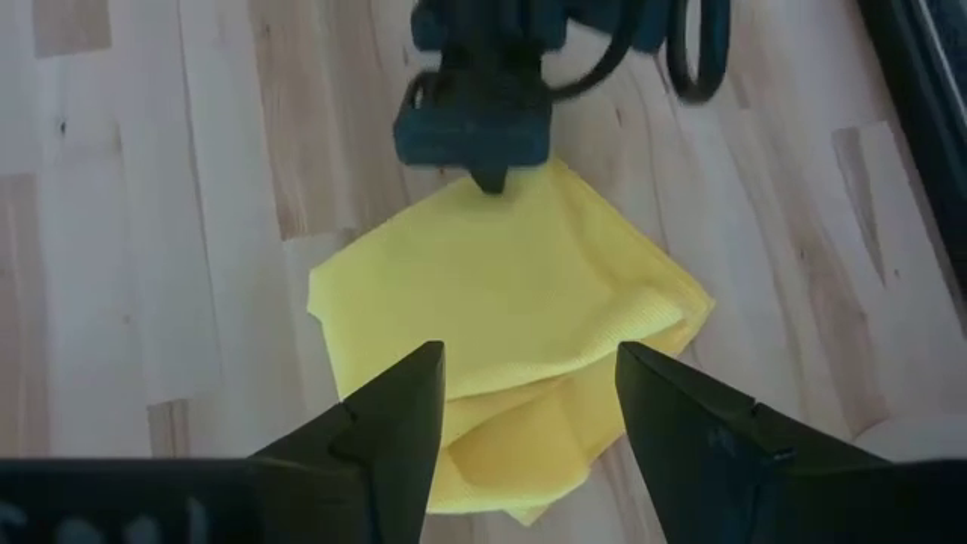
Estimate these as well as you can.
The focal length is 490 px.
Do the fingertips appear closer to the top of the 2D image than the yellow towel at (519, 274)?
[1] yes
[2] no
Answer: 2
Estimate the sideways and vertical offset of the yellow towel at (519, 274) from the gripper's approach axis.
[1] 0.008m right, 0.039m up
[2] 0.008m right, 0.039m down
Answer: 2
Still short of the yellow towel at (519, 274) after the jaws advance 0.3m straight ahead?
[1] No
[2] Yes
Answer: 1
